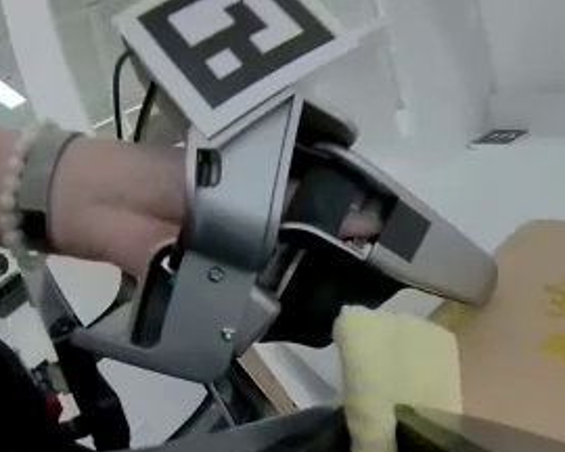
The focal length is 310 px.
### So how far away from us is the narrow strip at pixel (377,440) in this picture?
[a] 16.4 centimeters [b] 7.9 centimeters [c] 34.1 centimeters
b

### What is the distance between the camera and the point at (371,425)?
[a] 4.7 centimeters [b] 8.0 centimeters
b

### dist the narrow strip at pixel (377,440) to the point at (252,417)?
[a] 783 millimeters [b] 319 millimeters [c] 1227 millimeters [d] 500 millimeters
c

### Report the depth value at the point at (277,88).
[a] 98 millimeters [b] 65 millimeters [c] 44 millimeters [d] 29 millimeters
a

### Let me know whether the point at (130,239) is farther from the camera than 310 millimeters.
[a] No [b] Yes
a

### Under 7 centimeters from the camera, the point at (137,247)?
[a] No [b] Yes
a

